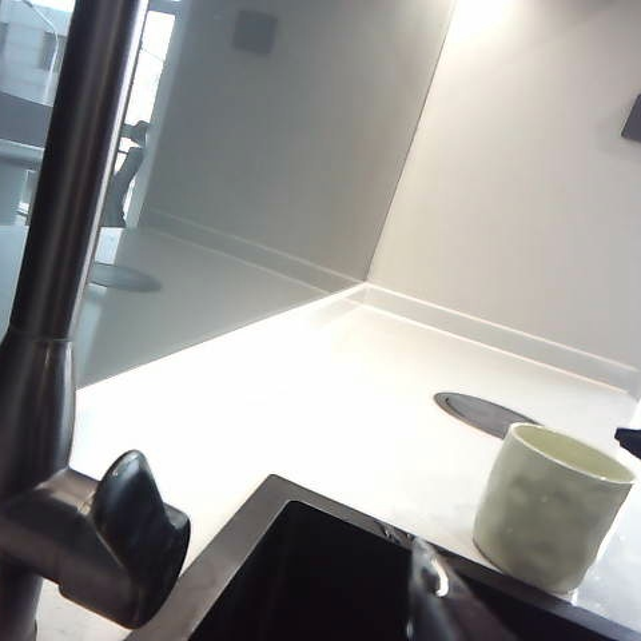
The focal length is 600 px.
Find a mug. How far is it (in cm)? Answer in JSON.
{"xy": [556, 493], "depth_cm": 41.8}
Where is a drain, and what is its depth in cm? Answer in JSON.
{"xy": [493, 419], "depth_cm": 78.6}
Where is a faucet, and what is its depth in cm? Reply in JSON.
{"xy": [104, 540], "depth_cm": 16.3}
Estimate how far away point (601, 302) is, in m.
1.21
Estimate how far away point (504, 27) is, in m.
1.21
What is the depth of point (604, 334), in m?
1.22
